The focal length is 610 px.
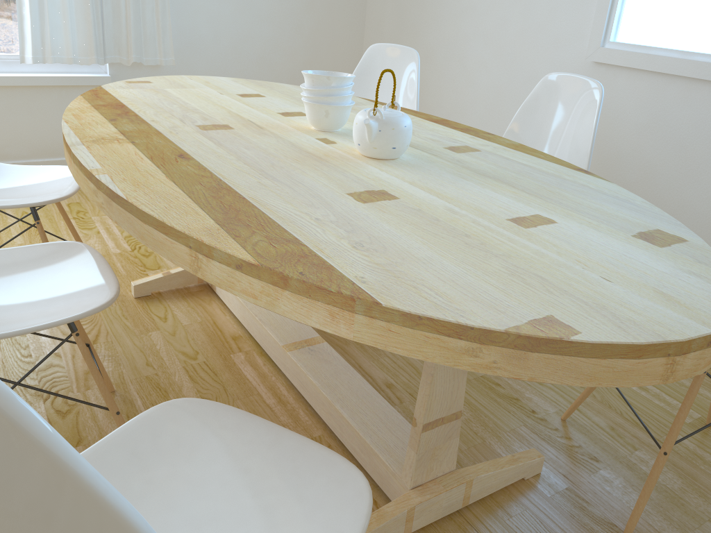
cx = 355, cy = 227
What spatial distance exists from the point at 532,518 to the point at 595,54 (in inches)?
80.5

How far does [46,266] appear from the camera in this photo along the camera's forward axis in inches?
55.4

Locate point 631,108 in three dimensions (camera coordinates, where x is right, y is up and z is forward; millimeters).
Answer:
(1195, 516, 2660)

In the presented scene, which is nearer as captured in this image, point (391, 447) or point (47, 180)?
point (391, 447)

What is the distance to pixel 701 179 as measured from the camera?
2.45 metres

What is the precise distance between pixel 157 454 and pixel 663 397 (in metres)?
1.64

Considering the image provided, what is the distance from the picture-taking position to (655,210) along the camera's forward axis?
1.29m

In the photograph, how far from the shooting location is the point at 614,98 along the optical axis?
107 inches

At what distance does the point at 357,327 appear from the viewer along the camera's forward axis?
2.71 ft

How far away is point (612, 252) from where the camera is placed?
1.04 meters

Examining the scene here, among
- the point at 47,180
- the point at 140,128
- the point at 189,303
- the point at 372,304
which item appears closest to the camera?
the point at 372,304

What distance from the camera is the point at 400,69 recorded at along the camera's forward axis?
2.69 m

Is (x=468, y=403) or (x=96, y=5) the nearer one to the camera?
(x=468, y=403)

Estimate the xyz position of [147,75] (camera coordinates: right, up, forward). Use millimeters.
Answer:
(-1214, 887, 3589)

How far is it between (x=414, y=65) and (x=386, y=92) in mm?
175

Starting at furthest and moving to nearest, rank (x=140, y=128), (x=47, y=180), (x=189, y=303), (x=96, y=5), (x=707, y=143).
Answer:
1. (x=96, y=5)
2. (x=707, y=143)
3. (x=189, y=303)
4. (x=47, y=180)
5. (x=140, y=128)

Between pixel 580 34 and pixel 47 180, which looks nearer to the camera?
pixel 47 180

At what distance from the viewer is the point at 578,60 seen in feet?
9.36

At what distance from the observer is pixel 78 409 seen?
1.64m

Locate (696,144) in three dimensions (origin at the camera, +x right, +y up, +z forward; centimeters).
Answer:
(136, 33, 244)

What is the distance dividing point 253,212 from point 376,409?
0.76m

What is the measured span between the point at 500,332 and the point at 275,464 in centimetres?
38

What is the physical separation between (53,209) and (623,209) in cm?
263
